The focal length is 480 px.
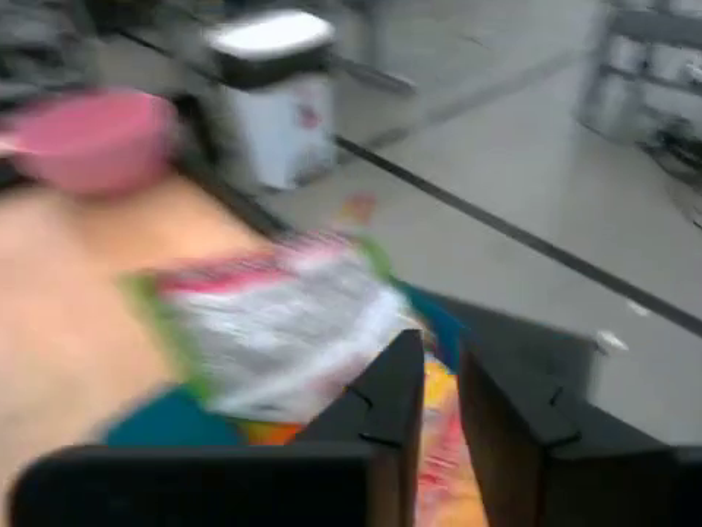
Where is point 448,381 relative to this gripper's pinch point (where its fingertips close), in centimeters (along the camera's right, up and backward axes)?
(2.5, -3.5, -10.7)

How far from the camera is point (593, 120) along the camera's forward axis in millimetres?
2371

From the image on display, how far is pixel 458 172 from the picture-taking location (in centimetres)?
210.9

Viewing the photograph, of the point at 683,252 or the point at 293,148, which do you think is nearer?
the point at 683,252

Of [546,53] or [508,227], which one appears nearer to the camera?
[508,227]

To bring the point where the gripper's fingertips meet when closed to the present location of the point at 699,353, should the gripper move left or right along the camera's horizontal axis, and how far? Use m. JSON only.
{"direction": "right", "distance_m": 0.986}

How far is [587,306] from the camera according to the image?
144.5cm

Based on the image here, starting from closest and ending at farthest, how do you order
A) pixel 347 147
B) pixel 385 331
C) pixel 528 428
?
pixel 528 428 → pixel 385 331 → pixel 347 147

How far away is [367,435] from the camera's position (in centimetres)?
6.0

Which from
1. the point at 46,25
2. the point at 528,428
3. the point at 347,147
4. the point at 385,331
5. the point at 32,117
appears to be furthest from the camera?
the point at 347,147

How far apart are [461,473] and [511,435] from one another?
120mm

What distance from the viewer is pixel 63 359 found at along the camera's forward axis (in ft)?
1.18

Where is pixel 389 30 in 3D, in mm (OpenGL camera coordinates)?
(314, 1847, -3739)

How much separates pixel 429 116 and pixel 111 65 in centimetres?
212.2

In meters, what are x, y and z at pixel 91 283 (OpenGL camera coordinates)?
(-0.219, -0.017, -0.421)

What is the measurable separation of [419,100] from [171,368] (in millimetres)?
2644

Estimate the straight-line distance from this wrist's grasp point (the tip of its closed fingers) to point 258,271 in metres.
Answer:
0.15

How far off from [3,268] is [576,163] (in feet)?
7.13

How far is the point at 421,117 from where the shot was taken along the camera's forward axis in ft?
8.35

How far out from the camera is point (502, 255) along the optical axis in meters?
1.67

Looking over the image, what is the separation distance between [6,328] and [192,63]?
2288 millimetres

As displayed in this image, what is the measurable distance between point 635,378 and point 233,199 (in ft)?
4.05

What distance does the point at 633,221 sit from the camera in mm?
1750

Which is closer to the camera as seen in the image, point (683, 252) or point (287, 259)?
point (287, 259)

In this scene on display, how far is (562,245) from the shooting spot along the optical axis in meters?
1.68

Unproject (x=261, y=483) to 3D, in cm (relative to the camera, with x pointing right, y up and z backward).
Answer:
(-0.7, -1.7, -3.6)

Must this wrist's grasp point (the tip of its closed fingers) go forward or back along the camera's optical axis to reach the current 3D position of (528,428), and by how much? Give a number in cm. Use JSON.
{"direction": "back", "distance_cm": 4.6}
